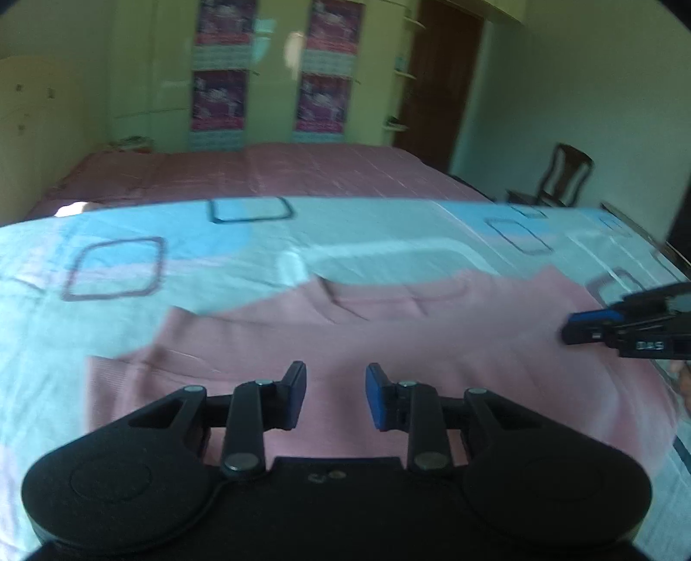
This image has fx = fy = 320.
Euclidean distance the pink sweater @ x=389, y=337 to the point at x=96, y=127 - 6.8 feet.
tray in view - 0.
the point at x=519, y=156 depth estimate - 7.9 feet.
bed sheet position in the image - x=173, y=250
